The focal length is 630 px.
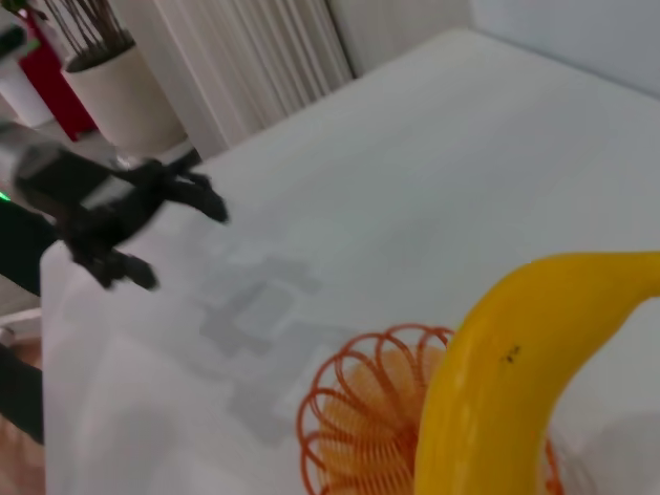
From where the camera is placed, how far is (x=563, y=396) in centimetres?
37.5

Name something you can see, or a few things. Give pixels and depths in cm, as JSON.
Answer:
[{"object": "potted plant", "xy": [104, 85], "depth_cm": 221.7}]

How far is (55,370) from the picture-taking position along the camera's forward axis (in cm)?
58.2

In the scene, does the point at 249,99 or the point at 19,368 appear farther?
the point at 249,99

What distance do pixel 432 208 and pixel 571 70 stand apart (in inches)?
9.20

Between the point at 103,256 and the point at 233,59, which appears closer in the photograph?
the point at 103,256

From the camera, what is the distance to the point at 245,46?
1.67 meters

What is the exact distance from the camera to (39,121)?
11.118 ft

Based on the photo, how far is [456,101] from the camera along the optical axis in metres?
0.69

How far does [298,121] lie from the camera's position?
2.596 feet

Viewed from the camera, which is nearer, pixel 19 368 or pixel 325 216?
pixel 325 216

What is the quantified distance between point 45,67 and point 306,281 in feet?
9.36

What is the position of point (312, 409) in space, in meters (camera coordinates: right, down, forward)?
(-0.012, 0.106, 0.416)

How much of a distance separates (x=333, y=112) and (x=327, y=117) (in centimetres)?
1.1

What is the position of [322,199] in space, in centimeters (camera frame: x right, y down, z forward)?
(-0.7, -4.8, 63.3)

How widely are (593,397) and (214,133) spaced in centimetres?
166.6

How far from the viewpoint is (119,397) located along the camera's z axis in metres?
0.52

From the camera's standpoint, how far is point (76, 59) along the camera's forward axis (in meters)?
2.42
